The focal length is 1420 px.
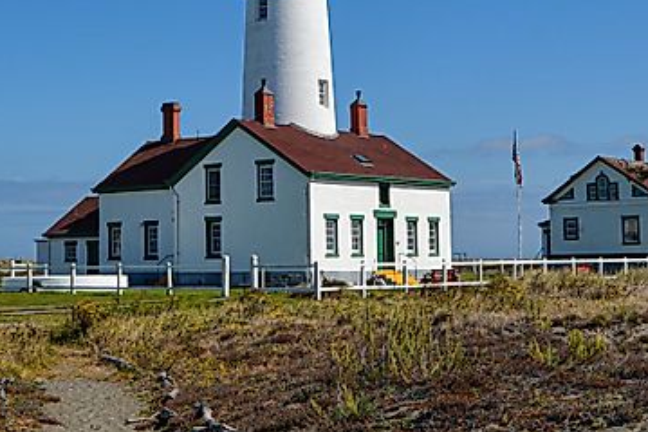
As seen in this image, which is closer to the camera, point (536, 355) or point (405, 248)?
point (536, 355)

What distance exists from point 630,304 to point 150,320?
948 centimetres

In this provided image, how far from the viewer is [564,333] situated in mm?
21464

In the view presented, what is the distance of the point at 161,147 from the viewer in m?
52.8

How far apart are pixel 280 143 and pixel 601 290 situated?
54.4 feet

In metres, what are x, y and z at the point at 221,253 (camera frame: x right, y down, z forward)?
(-3.46, 1.27, 47.50)

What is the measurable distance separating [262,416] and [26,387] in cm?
516

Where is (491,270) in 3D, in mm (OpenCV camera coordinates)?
(5292, 1700, 45701)

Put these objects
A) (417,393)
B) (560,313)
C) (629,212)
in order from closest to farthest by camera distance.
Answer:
(417,393), (560,313), (629,212)

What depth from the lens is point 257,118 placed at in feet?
162

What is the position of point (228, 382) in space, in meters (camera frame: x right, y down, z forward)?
(-1.46, 2.52, 21.59)

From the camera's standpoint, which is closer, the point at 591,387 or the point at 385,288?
the point at 591,387

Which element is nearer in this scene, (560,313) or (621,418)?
(621,418)

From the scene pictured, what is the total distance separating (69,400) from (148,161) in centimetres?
3106

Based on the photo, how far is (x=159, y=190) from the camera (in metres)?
48.9

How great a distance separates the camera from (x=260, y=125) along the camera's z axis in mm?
47930

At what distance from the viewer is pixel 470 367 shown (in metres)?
18.0

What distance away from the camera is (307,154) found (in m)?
46.3

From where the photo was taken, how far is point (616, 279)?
125ft

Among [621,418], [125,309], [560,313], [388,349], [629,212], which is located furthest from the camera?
[629,212]

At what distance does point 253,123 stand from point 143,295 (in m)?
9.91

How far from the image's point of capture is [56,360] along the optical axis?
1002 inches

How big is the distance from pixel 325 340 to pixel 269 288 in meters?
19.3
